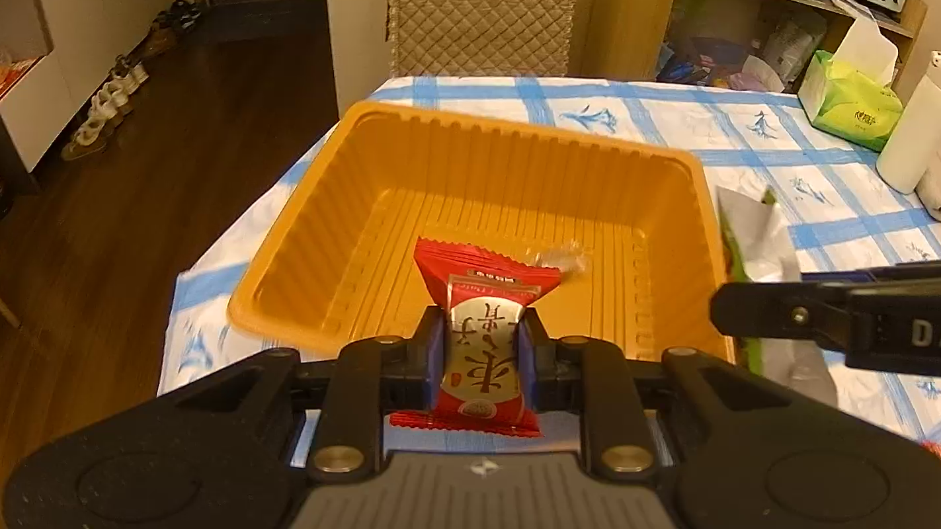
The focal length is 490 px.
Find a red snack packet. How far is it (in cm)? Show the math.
Pixel: (483, 291)
Edges: (465, 429), (488, 250)
Size in pixels = sqrt((488 - 465)^2 + (429 - 250)^2) = 180 px
Physical size: about 5.9 cm
Depth = focal length * physical size / size in pixels = 490 * 5.9 / 180 = 16.1 cm
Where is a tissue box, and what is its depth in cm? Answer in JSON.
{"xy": [843, 102], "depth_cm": 50.2}
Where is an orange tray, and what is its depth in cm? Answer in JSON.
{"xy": [332, 276], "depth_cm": 31.4}
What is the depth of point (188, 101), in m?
1.81
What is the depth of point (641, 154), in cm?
35.4
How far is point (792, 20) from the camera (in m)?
1.14
